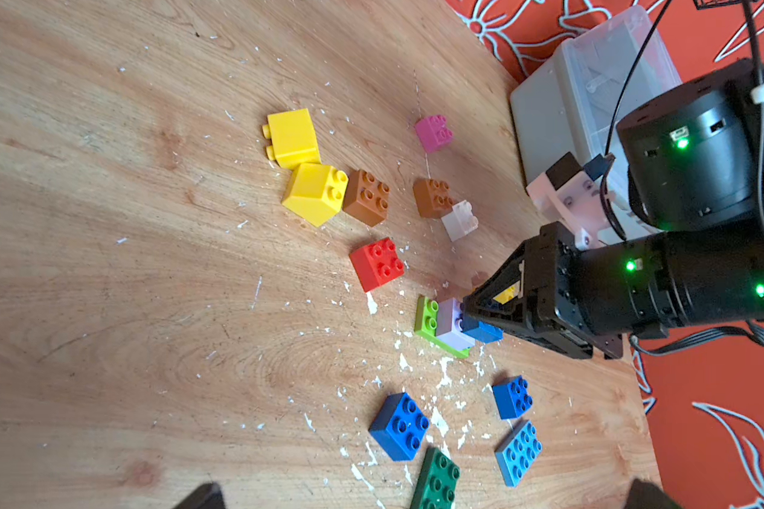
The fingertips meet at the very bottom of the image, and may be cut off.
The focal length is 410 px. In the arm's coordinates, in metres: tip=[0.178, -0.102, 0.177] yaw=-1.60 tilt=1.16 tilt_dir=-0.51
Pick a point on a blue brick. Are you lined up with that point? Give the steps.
Blue brick: pixel (398, 430)
Going straight down, the gripper lands at: (175, 498)
Gap right in the picture ≈ 0.125 m
Gap up in the picture ≈ 0.039 m
Picture right, in the arm's axes = (cos(yaw), sin(yaw)) = (cos(-1.60), sin(-1.60)) = (-0.029, -1.000)
Picture up, in the arm's axes = (-sin(yaw), cos(yaw)) = (1.000, -0.029)
Move = gap right × picture right + gap up × picture up = 0.125 × (-0.029, -1.000) + 0.039 × (1.000, -0.029) = (0.035, -0.126) m
New position = tip + move = (0.178, -0.102) + (0.035, -0.126) = (0.213, -0.228) m
Distance to move = √(0.035² + (-0.126)²) = 0.131 m
Lined up (within 0.02 m)? 0.131 ≥ 0.02, so no
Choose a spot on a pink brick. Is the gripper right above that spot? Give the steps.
Pink brick: pixel (434, 133)
Going straight down, the gripper lands at: (175, 498)
Gap right in the picture ≈ 0.167 m
Gap up in the picture ≈ 0.325 m
Picture right, in the arm's axes = (cos(yaw), sin(yaw)) = (cos(-1.60), sin(-1.60)) = (-0.029, -1.000)
Picture up, in the arm's axes = (-sin(yaw), cos(yaw)) = (1.000, -0.029)
Move = gap right × picture right + gap up × picture up = 0.167 × (-0.029, -1.000) + 0.325 × (1.000, -0.029) = (0.320, -0.176) m
New position = tip + move = (0.178, -0.102) + (0.320, -0.176) = (0.498, -0.278) m
Distance to move = √(0.320² + (-0.176)²) = 0.365 m
Lined up (within 0.02 m)? 0.365 ≥ 0.02, so no
